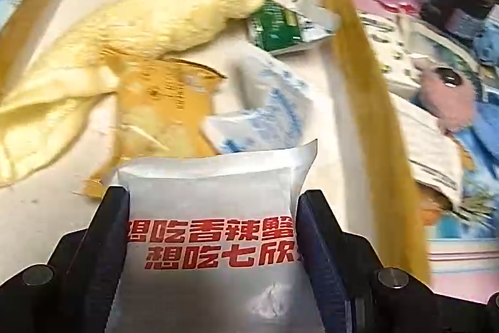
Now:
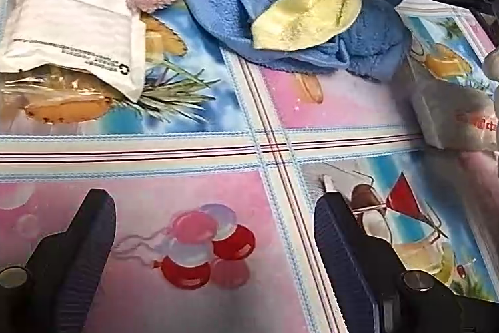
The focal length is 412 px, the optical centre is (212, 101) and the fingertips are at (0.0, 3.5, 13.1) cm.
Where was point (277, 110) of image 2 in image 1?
out of view
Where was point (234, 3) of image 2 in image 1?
out of view
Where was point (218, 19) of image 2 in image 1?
[494, 138]
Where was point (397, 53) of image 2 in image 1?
out of view
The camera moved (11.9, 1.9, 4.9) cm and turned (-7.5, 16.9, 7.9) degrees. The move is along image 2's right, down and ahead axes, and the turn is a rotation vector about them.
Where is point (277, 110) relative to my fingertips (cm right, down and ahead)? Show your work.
Match in image 1: out of view, so can't triangulate
Depth by eye ~ 22.7 cm
Right of the camera = (x - centre x) * depth / focal length = (277 - 212) * 22.7 / 412 = 3.6 cm
Down from the camera = (y - centre y) * depth / focal length = (110 - 101) * 22.7 / 412 = 0.5 cm
Offset = (right, down, depth) - fingertips = (3.6, 0.5, 22.7) - (0.0, 3.5, 13.1) = (3.6, -3.0, 9.6) cm
Would the fingertips close on that exact spot? no
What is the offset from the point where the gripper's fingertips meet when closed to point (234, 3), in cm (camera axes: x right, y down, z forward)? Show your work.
Match in image 1: out of view, so can't triangulate
Depth by eye ~ 24.8 cm
Right of the camera = (x - centre x) * depth / focal length = (234 - 212) * 24.8 / 412 = 1.3 cm
Down from the camera = (y - centre y) * depth / focal length = (3 - 101) * 24.8 / 412 = -5.9 cm
Offset = (right, down, depth) - fingertips = (1.3, -5.9, 24.8) - (0.0, 3.5, 13.1) = (1.3, -9.4, 11.7) cm
Would the fingertips close on that exact spot? no
